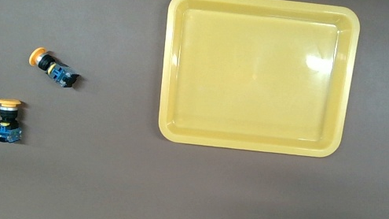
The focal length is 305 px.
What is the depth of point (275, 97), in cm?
56.7
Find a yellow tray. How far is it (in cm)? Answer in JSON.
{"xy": [258, 71], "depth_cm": 56.1}
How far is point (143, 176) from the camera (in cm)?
58.9
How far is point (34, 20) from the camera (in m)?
0.556
